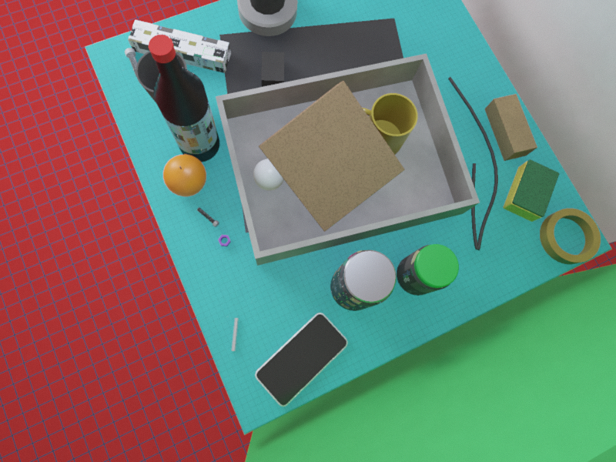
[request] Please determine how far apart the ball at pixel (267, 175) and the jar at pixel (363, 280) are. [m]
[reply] 0.262
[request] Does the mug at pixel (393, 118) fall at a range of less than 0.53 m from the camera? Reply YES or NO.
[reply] NO
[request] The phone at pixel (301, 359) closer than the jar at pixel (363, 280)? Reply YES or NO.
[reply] NO
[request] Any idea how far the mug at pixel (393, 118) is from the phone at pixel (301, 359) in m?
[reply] 0.479
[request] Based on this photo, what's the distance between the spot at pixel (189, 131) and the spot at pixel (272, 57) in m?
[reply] 0.259
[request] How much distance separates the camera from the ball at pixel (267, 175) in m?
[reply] 0.803
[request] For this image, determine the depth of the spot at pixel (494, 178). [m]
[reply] 0.888
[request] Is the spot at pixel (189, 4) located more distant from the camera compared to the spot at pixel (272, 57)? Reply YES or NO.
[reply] YES
